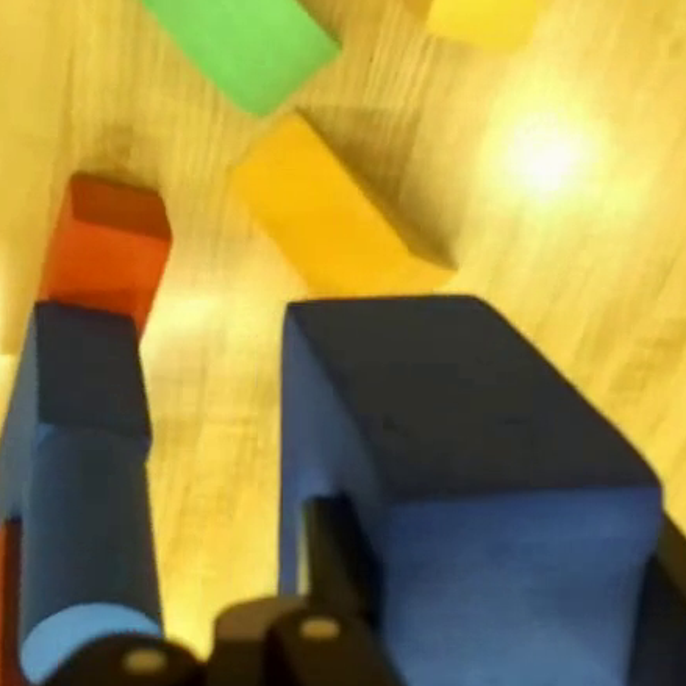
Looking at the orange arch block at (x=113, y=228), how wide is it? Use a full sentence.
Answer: To fit around the orange arch block at (x=113, y=228), the fingers should spread 4.0 cm.
